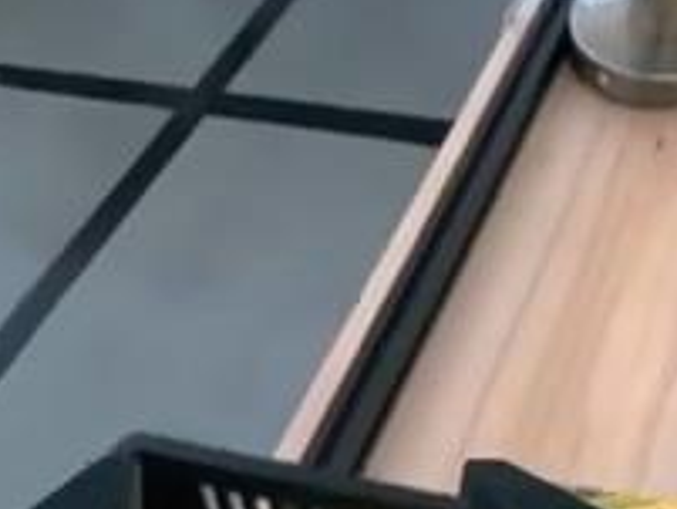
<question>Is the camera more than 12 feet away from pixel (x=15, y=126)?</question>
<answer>No</answer>
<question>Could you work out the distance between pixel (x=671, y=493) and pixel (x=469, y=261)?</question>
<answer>About 0.5 feet</answer>
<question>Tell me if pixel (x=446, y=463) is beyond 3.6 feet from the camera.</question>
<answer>No</answer>
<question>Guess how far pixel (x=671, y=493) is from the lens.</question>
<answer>About 1.4 feet</answer>
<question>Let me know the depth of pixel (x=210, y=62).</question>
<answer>About 7.3 feet</answer>
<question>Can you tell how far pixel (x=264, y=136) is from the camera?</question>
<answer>About 6.6 feet</answer>
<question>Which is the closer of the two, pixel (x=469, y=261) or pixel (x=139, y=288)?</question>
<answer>Pixel (x=469, y=261)</answer>
